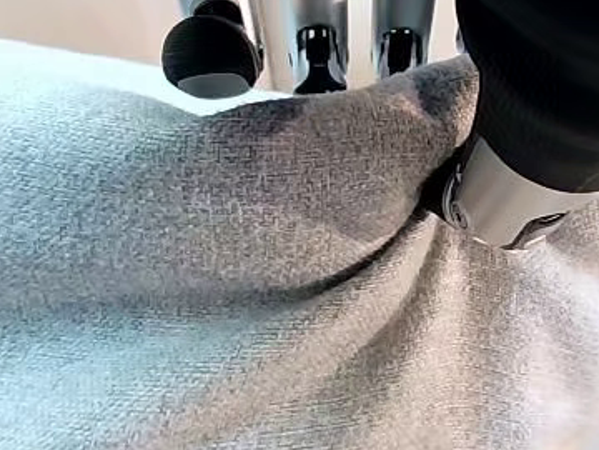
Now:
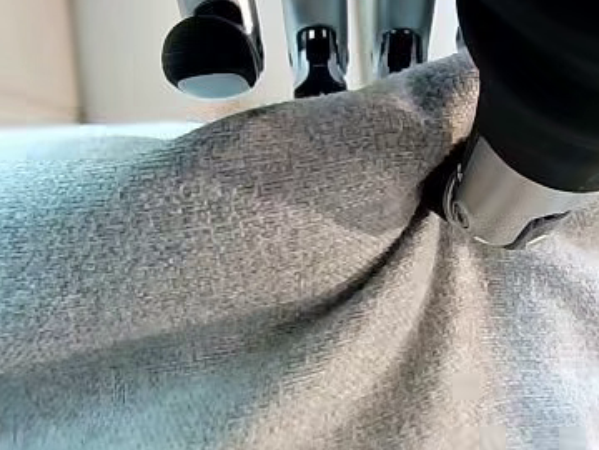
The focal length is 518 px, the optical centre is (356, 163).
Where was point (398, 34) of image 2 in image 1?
on the gripper
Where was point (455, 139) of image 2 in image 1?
moved
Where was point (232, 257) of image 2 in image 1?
moved
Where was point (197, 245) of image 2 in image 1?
moved
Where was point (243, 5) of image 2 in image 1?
on the gripper
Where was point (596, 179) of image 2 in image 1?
on the gripper
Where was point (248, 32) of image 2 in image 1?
on the gripper
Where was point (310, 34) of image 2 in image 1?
on the gripper
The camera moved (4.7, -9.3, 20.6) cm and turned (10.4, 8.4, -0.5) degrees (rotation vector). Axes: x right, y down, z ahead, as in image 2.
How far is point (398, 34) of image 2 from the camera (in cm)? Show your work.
Same point in image 1: it moves with the camera, so can't triangulate
Estimated depth ≈ 15.9 cm
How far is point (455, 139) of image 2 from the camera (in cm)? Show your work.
Same point in image 1: it moved, so can't triangulate
Estimated depth ≈ 9.3 cm
